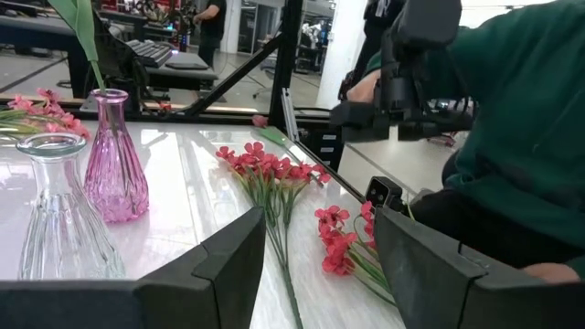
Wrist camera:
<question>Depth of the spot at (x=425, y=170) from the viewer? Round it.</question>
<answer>285cm</answer>
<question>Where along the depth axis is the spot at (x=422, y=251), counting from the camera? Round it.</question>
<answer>7cm</answer>
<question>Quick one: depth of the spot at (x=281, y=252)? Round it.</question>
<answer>36cm</answer>
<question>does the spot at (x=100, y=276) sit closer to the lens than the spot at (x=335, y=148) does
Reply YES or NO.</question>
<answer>YES</answer>
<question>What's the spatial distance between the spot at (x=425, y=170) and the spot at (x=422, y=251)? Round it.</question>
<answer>304cm</answer>
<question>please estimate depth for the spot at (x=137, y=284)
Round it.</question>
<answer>3cm</answer>
